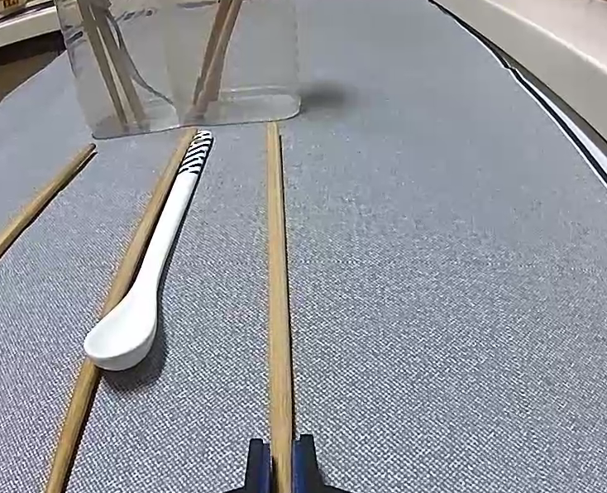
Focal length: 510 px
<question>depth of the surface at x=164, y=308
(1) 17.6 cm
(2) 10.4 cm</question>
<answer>1</answer>
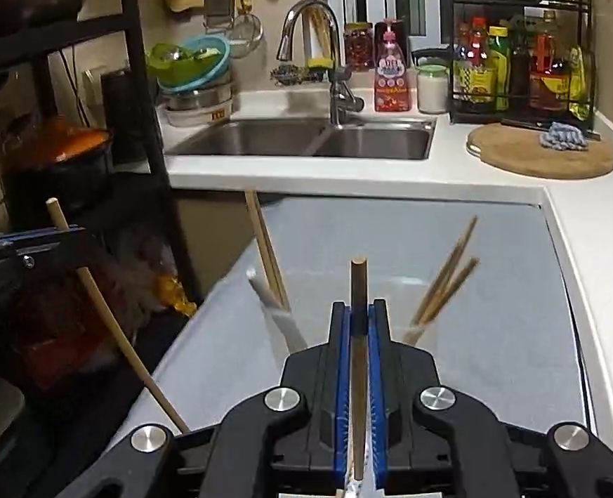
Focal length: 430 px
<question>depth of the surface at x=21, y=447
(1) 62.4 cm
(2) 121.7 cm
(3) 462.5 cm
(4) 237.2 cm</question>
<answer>1</answer>
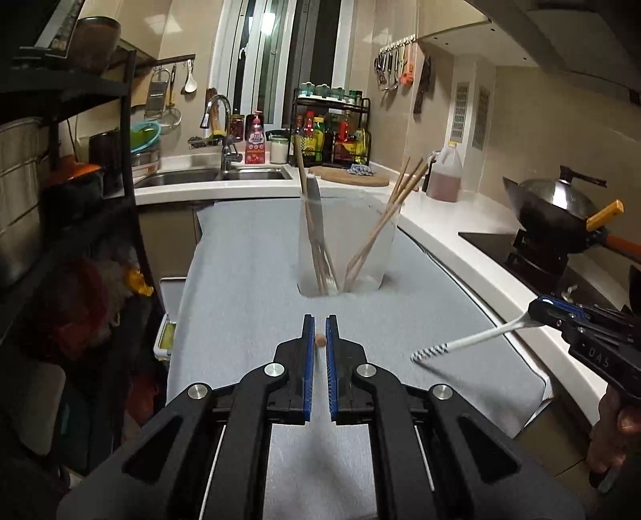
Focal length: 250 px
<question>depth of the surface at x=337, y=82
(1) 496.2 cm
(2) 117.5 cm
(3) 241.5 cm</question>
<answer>2</answer>
